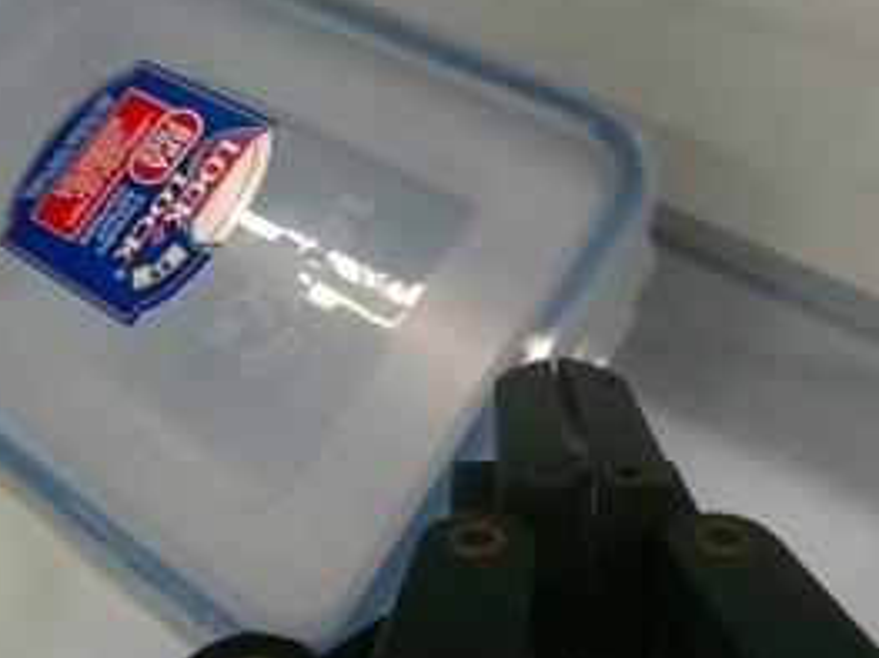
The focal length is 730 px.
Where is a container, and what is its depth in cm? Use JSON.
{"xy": [195, 222], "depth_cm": 14.7}
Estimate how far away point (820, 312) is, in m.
0.193
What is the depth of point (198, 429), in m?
0.135
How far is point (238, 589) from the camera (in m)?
0.126
